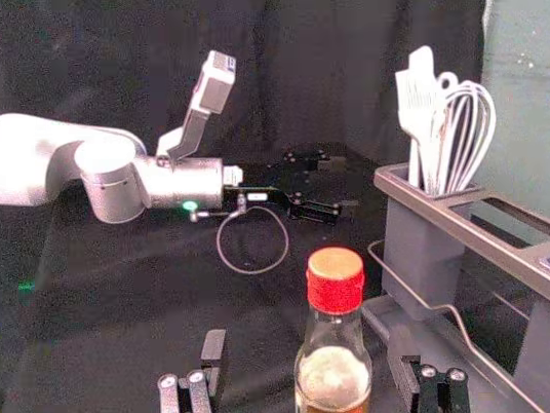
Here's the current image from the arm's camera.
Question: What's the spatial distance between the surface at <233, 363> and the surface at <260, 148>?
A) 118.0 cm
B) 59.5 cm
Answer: B

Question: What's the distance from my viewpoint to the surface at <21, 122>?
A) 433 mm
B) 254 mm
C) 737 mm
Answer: A

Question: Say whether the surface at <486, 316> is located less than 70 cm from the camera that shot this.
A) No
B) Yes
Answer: B

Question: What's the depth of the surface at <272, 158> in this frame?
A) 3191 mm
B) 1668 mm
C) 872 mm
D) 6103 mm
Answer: C

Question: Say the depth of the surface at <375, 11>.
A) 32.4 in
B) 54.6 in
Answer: A

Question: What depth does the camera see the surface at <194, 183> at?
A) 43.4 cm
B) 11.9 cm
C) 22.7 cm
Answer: A

